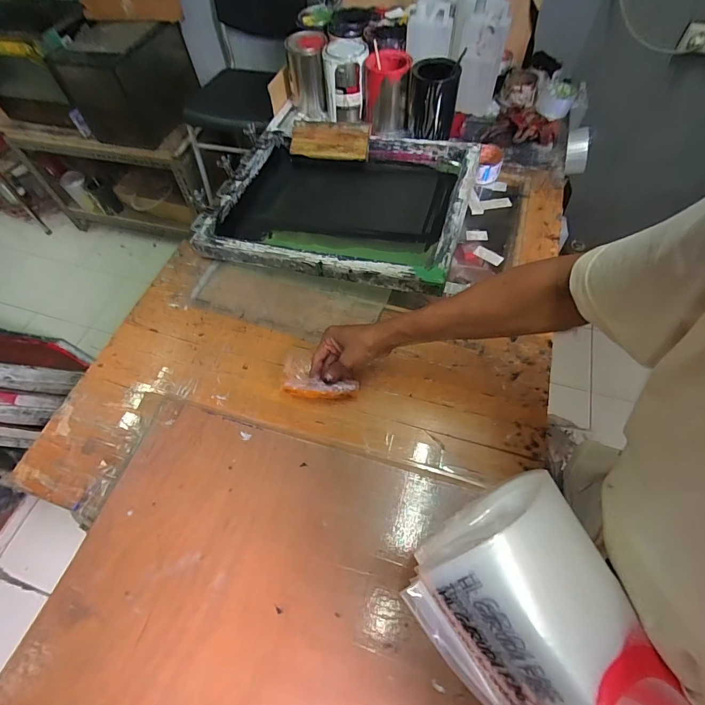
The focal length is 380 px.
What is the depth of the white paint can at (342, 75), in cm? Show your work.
Opposite edges: (345, 38), (345, 122)
True size ~ 21.1 cm
Apparent size = 122 - 38 = 84 px
Depth = focal length * true size / apparent size = 380 * 21.1 / 84 = 95.5 cm
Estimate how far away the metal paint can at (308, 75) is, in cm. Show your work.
Opposite edges: (305, 30), (305, 118)
True size ~ 22.9 cm
Apparent size = 118 - 30 = 88 px
Depth = focal length * true size / apparent size = 380 * 22.9 / 88 = 98.9 cm
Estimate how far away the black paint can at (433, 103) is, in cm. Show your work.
Opposite edges: (438, 57), (425, 139)
True size ~ 19.8 cm
Apparent size = sqrt((438 - 425)**2 + (139 - 57)**2) = 83 px
Depth = focal length * true size / apparent size = 380 * 19.8 / 83 = 90.7 cm
